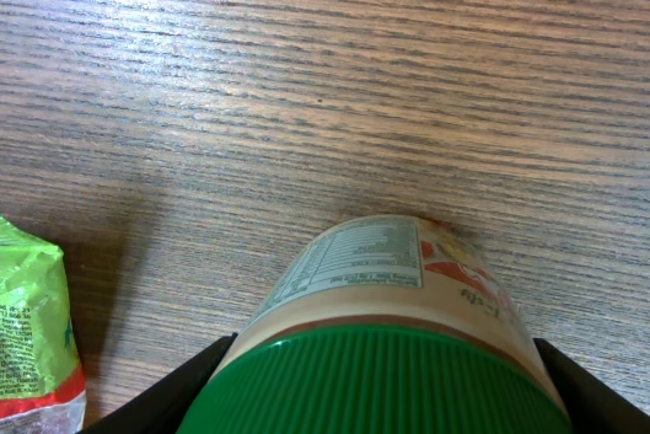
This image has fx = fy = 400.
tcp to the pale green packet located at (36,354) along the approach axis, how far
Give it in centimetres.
1.6
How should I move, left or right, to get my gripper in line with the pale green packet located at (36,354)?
left
